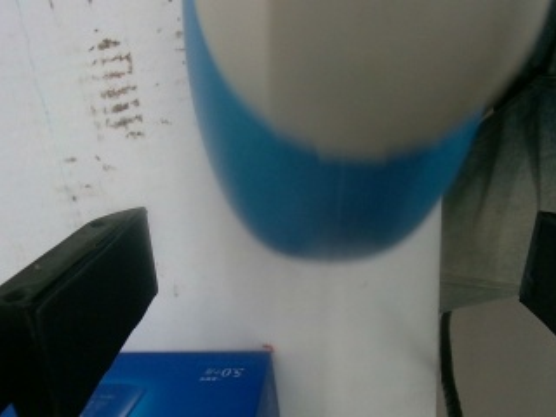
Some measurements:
- how far point (398, 398) from point (471, 390)
I need it in cm. A rough figure will do. Tell me briefly.
- ~95 centimetres
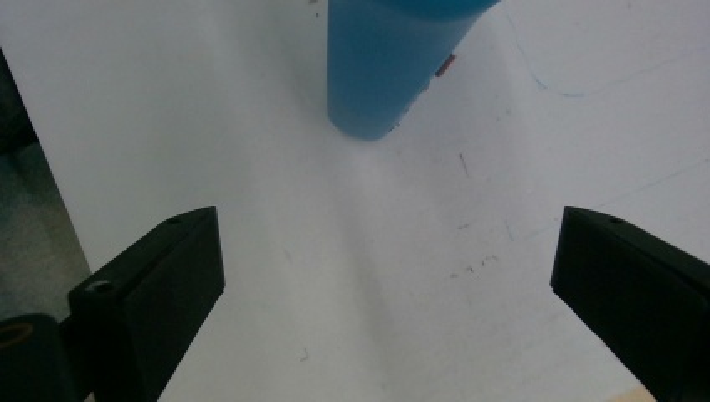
- how far point (570, 342) from point (24, 77)
I need it in cm. A rough figure will do. Tell me briefly.
- ~37 centimetres
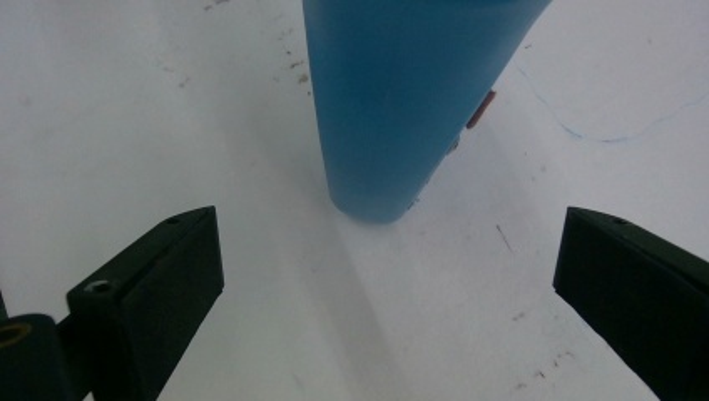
- how far point (433, 236) from point (194, 25)
I need it in cm. A rough figure will do. Tell me briefly.
- ~18 centimetres
